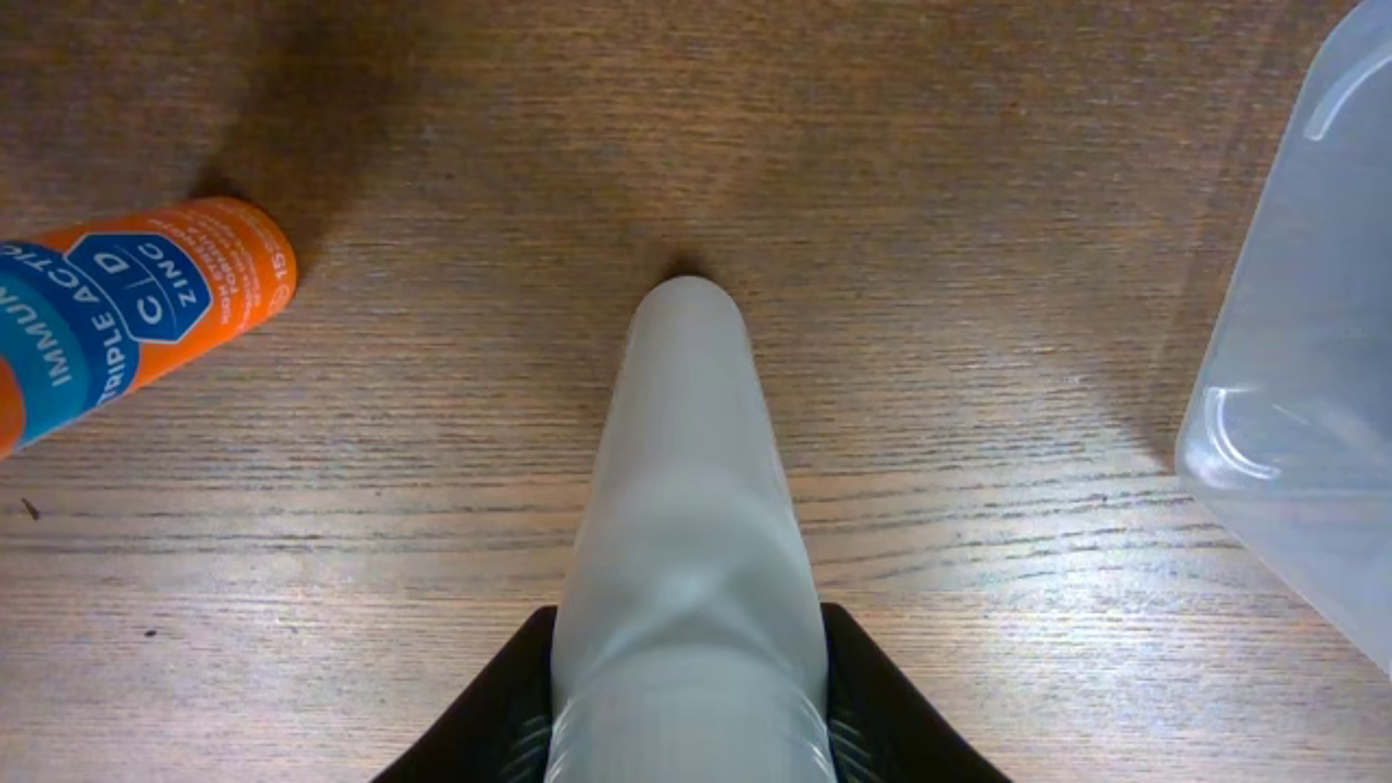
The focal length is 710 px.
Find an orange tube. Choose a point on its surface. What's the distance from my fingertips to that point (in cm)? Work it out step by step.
Where the fingertips would meet: at (690, 643), depth ≈ 9.5 cm
Orange tube: at (131, 316), depth ≈ 10.9 cm
Ahead = object depth - fingertip depth = 10.9 - 9.5 = 1.4 cm
Right of the fingertips ≈ -8.8 cm
Down from the fingertips ≈ -4.6 cm
Distance = √(ahead² + right² + down²) = √(1.4² + (-8.8)² + (-4.6)²) = 10.0 cm
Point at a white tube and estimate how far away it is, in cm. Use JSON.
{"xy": [686, 523], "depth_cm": 8.5}
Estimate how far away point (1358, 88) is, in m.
0.140
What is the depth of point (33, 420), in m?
0.094
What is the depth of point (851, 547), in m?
0.184
